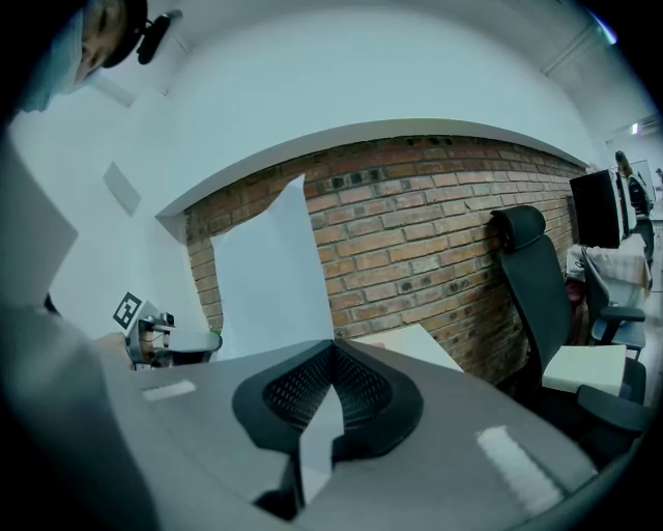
### Estimate how far from the lens the spot at pixel (442, 358) is.
A: 32 cm
B: 62 cm
A: 32 cm

### For the spot at pixel (464, 196) and the spot at pixel (303, 120), whose distance to the camera is larger?
A: the spot at pixel (303, 120)
B: the spot at pixel (464, 196)
B: the spot at pixel (464, 196)

### Say the depth of the spot at pixel (349, 289).
A: 115 cm
B: 54 cm
C: 244 cm
B: 54 cm

### Based on this photo, what's the distance between the spot at pixel (323, 197) and the spot at pixel (303, 120)?
A: 48 cm
B: 91 cm
C: 14 cm
D: 26 cm
D: 26 cm

### Give me the direct distance from the spot at pixel (327, 173) to the spot at pixel (464, 196).
A: 54 cm
B: 112 cm
A: 54 cm

